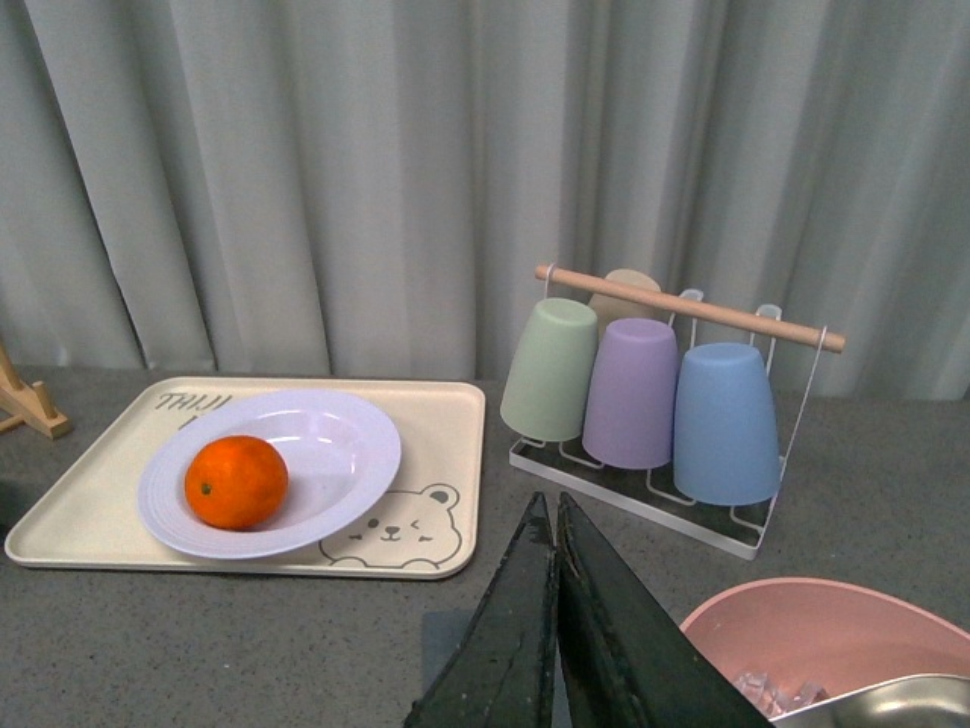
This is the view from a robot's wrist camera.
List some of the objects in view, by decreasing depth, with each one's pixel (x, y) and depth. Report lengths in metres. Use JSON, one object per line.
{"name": "wooden stand", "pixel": [32, 405], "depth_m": 0.616}
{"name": "white plate", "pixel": [341, 452], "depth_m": 0.586}
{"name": "beige cup", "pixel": [608, 308], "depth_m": 0.549}
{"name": "cup drying rack", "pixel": [652, 495], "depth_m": 0.531}
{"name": "beige bear tray", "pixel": [425, 527], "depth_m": 0.507}
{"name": "green cup", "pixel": [547, 381], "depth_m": 0.503}
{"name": "purple cup", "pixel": [632, 384], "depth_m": 0.463}
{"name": "orange fruit", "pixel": [234, 481], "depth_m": 0.458}
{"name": "blue cup", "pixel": [726, 451], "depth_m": 0.434}
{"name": "pink bowl", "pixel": [838, 637], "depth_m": 0.343}

